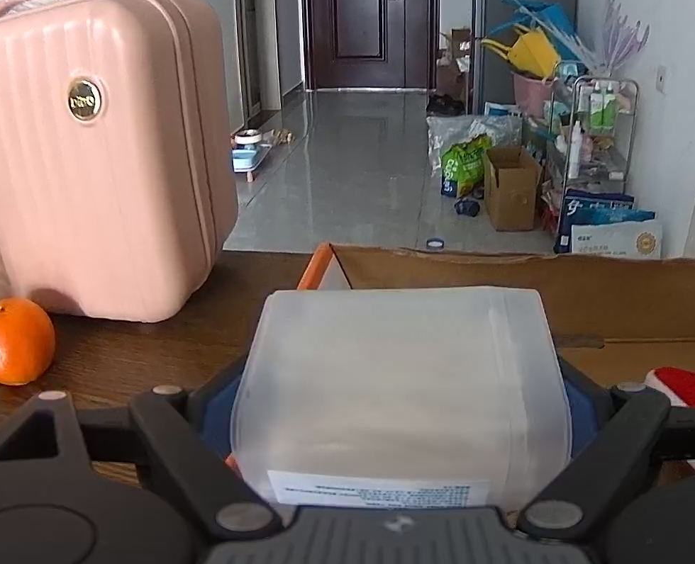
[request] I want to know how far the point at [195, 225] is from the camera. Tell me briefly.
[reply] The camera is 0.36 metres from the point at [195, 225].
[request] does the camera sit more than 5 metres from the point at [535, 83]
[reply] nope
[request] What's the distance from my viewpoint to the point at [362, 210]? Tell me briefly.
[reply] I'd say 2.38 metres.
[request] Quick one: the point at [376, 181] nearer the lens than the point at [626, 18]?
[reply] nope
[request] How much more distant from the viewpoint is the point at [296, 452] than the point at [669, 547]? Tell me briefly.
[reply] Something like 0.06 metres.
